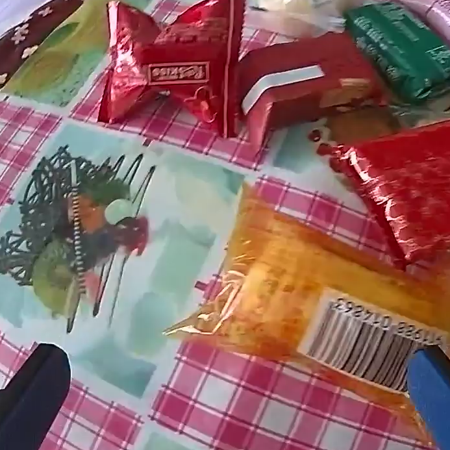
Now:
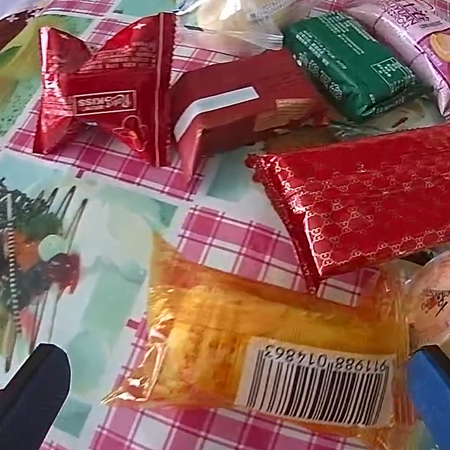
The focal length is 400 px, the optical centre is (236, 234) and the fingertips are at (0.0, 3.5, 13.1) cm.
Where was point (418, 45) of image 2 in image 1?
out of view
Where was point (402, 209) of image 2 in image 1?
out of view
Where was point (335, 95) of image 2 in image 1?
[392, 78]
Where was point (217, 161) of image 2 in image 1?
[282, 134]
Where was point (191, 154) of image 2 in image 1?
[261, 126]
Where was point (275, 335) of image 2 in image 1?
[347, 290]
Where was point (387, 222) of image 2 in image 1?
out of view
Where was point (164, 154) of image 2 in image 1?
[232, 126]
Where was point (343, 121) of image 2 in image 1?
[400, 102]
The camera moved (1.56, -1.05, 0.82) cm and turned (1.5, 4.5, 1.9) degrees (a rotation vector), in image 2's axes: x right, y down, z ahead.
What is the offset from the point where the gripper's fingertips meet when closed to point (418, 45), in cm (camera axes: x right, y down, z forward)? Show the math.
Same point in image 1: out of view, so can't triangulate
Depth ≈ 20.3 cm
Right of the camera ≈ 10.9 cm
Down from the camera ≈ -11.3 cm
From the fingertips = (right, down, depth) - fingertips = (10.9, -11.3, 20.3) - (0.0, 3.5, 13.1) = (10.9, -14.8, 7.2) cm
Would closing now pinch that exact spot? no
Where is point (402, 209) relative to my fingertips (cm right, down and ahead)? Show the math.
Same point in image 1: out of view, so can't triangulate
Depth ≈ 15.0 cm
Right of the camera ≈ 6.6 cm
Down from the camera ≈ -1.0 cm
From the fingertips = (right, down, depth) - fingertips = (6.6, -1.0, 15.0) - (0.0, 3.5, 13.1) = (6.6, -4.5, 1.9) cm
Would closing now pinch that exact spot? no
